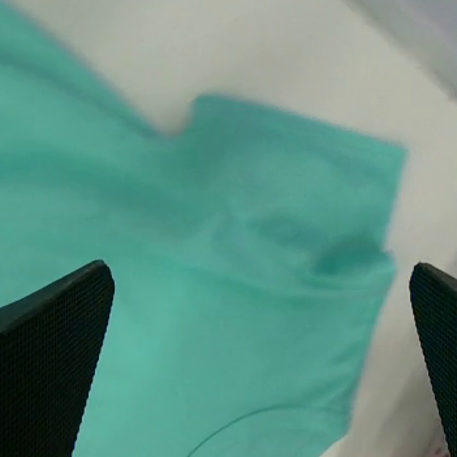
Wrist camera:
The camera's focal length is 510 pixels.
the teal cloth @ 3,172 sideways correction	left: 16 cm
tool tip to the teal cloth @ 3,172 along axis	14 cm
